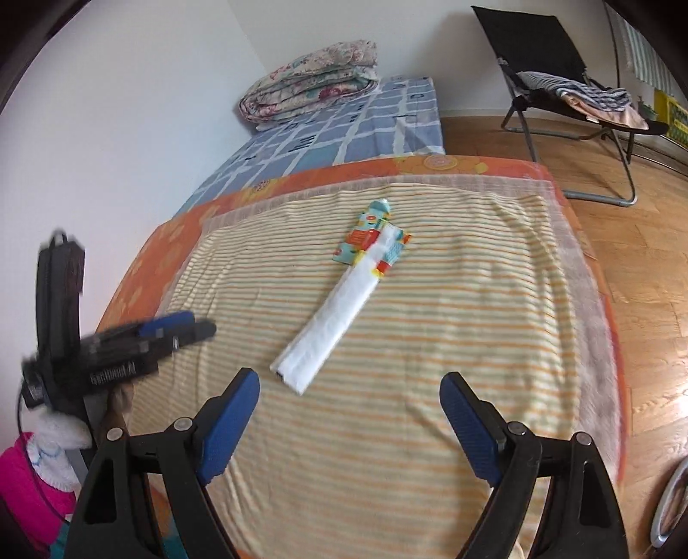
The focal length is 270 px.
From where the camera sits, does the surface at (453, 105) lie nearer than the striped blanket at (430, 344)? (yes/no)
no
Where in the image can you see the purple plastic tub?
not in frame
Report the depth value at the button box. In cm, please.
no button box in view
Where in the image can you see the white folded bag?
(327, 323)
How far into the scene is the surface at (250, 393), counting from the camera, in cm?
10.4 cm
